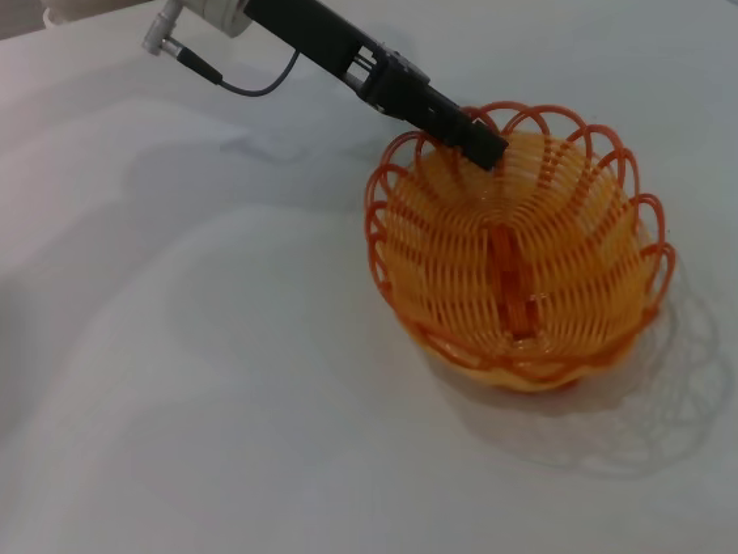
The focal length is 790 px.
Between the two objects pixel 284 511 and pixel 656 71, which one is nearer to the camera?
pixel 284 511

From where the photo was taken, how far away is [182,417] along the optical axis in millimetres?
337

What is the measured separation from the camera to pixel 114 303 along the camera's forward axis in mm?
398

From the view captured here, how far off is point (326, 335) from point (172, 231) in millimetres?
126

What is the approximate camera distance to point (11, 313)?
40.3cm

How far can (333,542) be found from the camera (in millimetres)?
284

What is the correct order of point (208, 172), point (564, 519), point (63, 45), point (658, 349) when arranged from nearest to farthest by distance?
point (564, 519), point (658, 349), point (208, 172), point (63, 45)

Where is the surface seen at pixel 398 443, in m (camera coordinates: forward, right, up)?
(0.312, 0.012, -0.065)

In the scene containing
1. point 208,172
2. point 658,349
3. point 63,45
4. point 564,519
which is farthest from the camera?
point 63,45

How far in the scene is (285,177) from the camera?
0.461m

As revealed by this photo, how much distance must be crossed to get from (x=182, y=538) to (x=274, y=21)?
21.4 centimetres

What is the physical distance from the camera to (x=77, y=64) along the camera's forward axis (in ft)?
2.000

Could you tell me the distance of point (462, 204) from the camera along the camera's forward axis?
39.9 cm

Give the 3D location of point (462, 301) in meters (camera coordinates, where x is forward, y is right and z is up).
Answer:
(0.353, 0.042, -0.011)

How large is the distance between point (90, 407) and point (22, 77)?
356mm

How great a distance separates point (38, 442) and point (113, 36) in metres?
0.407

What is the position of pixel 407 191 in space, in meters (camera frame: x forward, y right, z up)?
(0.384, 0.019, 0.041)

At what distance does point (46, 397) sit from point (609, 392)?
24.1cm

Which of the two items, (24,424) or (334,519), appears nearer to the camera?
(334,519)

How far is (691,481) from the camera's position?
0.283 metres

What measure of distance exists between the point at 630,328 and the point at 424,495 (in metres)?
0.101

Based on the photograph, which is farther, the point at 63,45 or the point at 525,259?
the point at 63,45

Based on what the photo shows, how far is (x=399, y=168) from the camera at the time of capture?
385 mm
